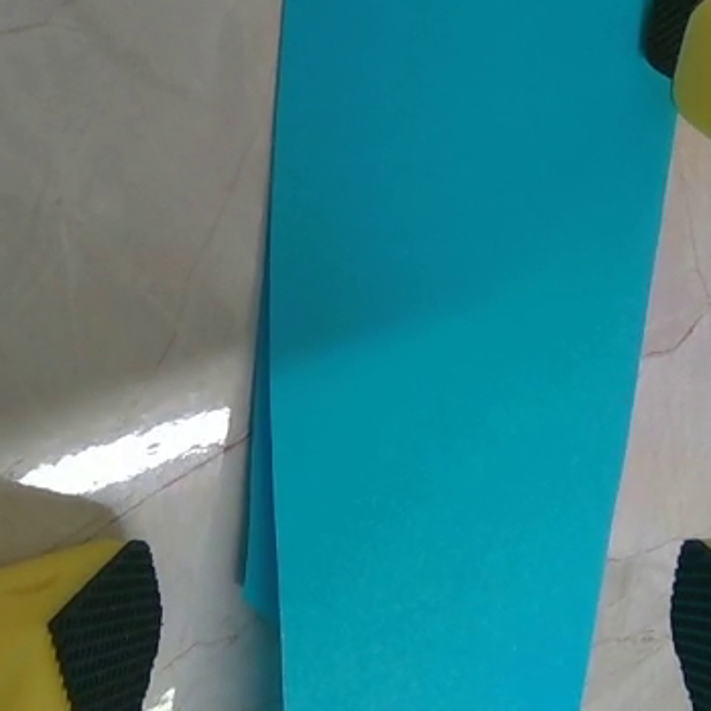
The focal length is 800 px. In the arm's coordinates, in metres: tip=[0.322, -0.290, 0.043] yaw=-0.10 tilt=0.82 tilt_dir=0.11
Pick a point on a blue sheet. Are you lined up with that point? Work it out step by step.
Blue sheet: pixel (480, 122)
Going straight down, the gripper lands at: (285, 501)
Error right in the image ≈ 0.037 m
Error up in the image ≈ 0.048 m
Image right, in the arm's axes = (cos(yaw), sin(yaw)) = (cos(-0.10), sin(-0.10)) = (0.995, -0.100)
Image up, in the arm's axes = (-sin(yaw), cos(yaw)) = (0.100, 0.995)
Move = error right * image right + error up * image up = 0.037 * (0.995, -0.100) + 0.048 * (0.100, 0.995) = (0.042, 0.044) m
Goal = tip + move = (0.322, -0.290) + (0.042, 0.044) = (0.364, -0.246) m
Length of the move = sqrt(0.042^2 + 0.044^2) = 0.061 m
Lined up (within 0.02 m)? 0.061 >= 0.02, so no
